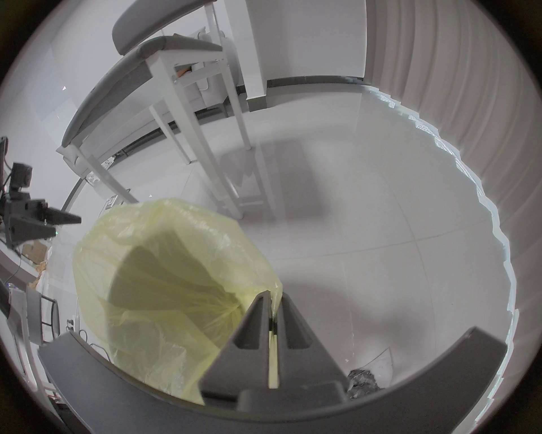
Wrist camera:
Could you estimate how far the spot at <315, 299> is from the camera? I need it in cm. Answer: 29.4cm
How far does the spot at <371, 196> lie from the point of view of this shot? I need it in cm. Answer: 40.2cm
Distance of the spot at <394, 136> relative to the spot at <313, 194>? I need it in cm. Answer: 63.5cm
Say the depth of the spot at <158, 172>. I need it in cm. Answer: 71.0cm
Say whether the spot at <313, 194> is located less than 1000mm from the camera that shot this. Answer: yes
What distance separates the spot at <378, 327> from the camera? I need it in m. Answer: 0.229m
